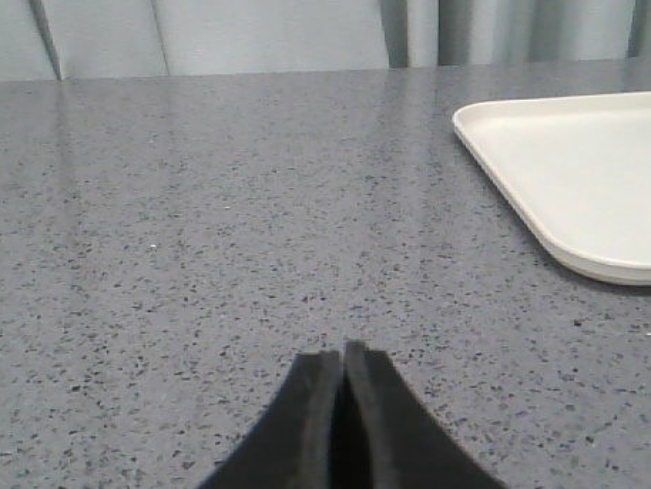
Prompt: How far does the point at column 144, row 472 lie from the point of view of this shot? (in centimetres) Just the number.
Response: 19.8

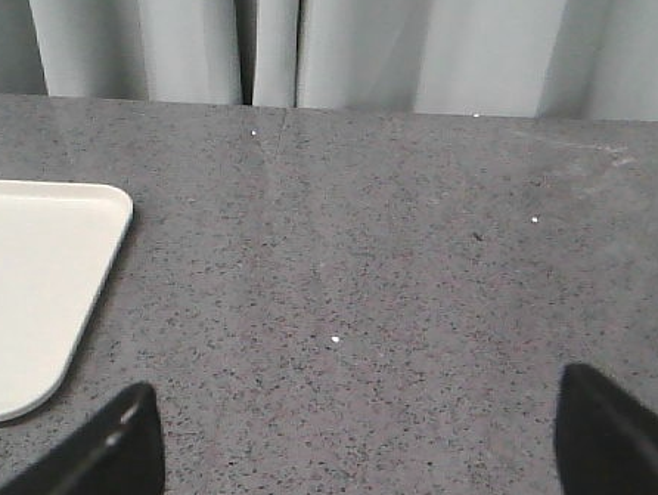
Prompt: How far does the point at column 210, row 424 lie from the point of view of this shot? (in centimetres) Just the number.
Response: 42.0

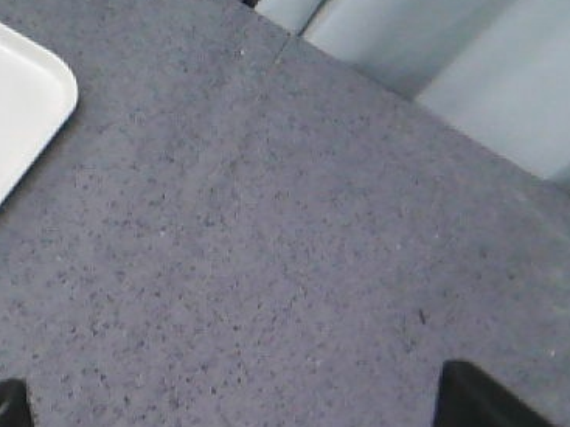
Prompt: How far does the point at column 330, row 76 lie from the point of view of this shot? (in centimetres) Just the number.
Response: 60.4

